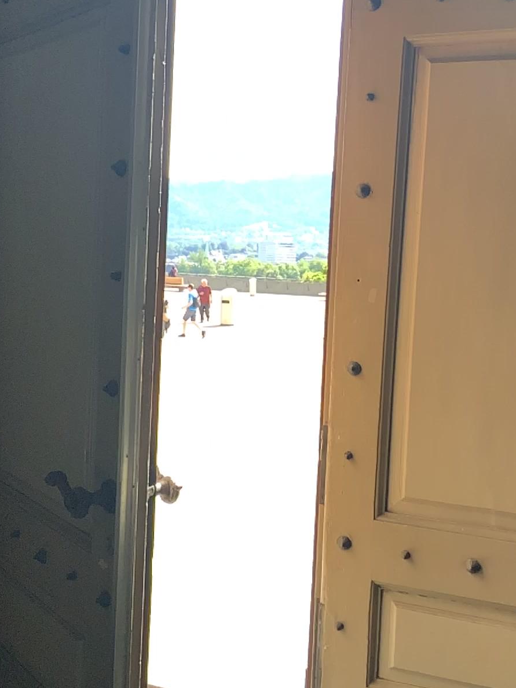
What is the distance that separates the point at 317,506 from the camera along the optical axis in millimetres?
2783

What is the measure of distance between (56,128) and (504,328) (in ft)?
4.37

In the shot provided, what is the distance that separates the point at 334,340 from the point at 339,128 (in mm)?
619

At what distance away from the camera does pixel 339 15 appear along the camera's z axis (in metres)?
2.66

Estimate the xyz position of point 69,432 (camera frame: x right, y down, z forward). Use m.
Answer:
(-0.50, 0.23, 2.44)

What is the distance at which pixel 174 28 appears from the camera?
207 cm

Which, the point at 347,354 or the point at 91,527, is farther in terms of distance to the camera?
the point at 347,354

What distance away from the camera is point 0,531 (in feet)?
9.33

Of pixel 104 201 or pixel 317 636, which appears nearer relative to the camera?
pixel 104 201

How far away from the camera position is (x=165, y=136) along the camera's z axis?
2.10 meters

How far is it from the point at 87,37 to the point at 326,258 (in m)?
0.93

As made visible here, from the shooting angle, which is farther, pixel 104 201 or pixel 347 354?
pixel 347 354

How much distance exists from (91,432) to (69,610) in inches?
19.5

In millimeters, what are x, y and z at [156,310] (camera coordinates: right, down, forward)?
(-240, -79, 2187)

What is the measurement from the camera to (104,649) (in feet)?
7.51

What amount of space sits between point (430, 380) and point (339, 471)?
0.38 metres

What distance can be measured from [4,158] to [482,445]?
1.63 meters

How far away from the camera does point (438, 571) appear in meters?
2.70

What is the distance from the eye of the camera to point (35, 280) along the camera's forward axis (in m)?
2.61

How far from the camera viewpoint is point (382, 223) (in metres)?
2.68

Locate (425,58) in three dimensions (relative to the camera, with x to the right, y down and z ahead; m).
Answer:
(0.47, -0.80, 2.59)
